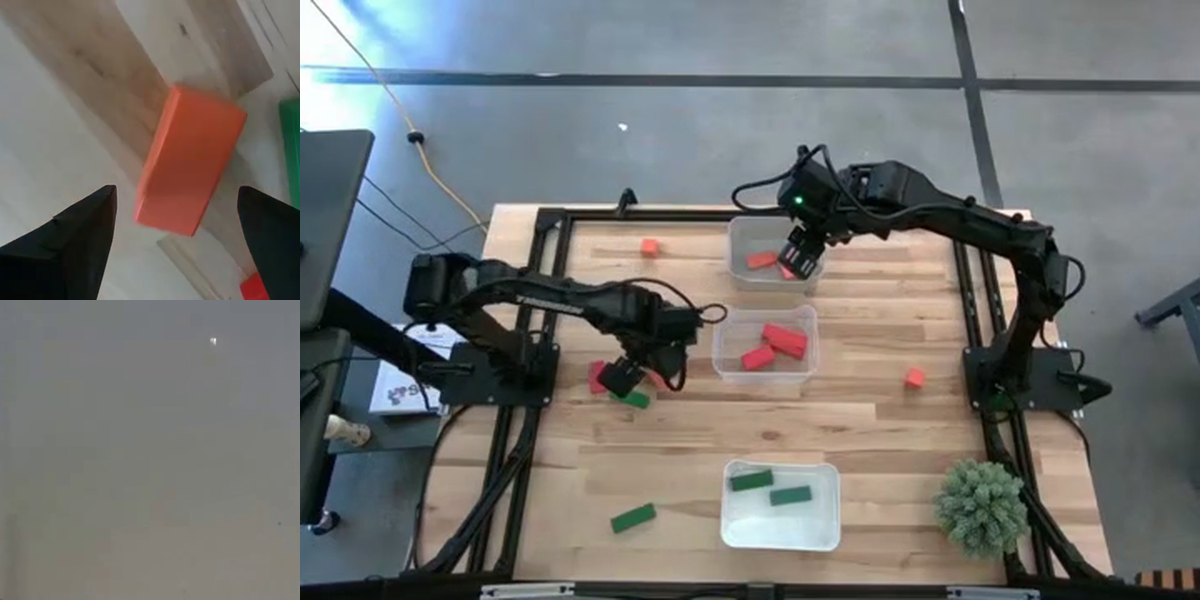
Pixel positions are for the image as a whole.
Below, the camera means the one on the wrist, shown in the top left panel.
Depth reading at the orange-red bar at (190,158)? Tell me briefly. 112 millimetres from the camera.
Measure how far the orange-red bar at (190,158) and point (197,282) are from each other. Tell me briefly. Best guess: 103 millimetres.
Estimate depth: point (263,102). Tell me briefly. Somewhere near 132 millimetres.
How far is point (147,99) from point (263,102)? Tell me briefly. Just about 58 millimetres.
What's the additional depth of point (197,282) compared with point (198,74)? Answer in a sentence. It's 44 millimetres farther away.
